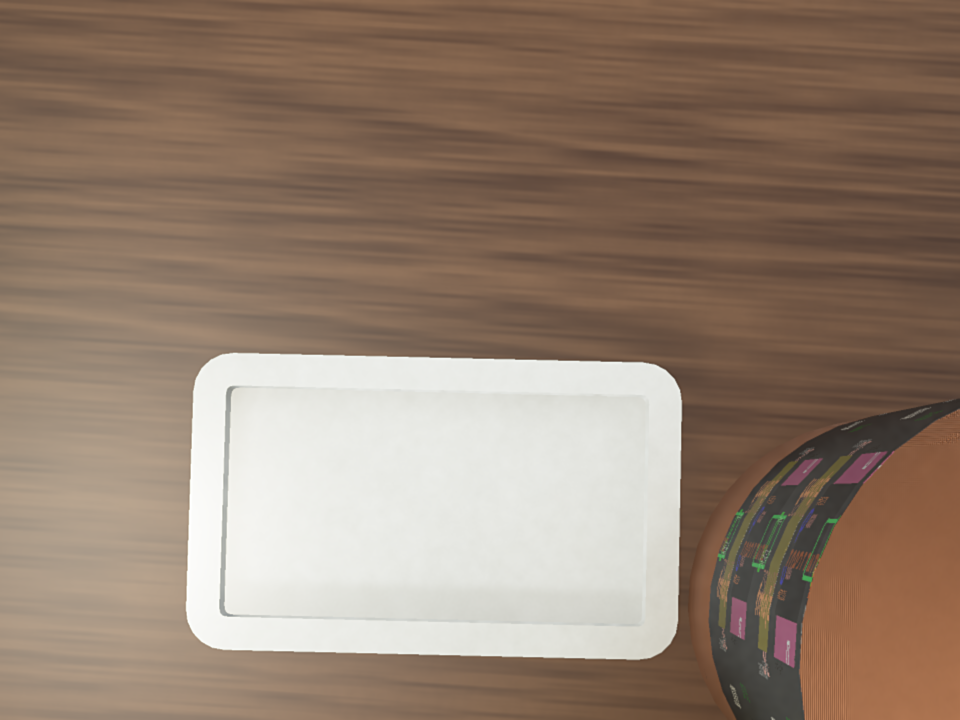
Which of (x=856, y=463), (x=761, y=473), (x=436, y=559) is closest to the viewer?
(x=856, y=463)

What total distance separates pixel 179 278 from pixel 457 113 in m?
0.067

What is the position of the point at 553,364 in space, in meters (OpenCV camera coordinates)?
(0.015, 0.001, 0.412)

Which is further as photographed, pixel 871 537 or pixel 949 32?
pixel 949 32

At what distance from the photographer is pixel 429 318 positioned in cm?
42.4

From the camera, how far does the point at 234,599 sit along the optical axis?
0.418 m

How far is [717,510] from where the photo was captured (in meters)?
0.415

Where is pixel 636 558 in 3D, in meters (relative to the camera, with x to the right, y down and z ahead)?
(0.032, 0.040, 0.418)

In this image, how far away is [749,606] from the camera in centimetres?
32.4

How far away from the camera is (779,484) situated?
1.152 ft

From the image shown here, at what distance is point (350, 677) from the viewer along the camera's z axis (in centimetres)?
41.9

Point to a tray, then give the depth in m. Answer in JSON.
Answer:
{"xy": [434, 506], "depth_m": 0.419}

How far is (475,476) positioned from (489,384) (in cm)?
2.1

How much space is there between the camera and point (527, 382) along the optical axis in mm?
411

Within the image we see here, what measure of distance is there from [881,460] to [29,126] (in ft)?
0.725

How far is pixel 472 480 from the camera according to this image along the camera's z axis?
1.375ft

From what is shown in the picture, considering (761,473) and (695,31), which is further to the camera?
(695,31)

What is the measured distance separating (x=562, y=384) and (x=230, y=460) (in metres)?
0.070
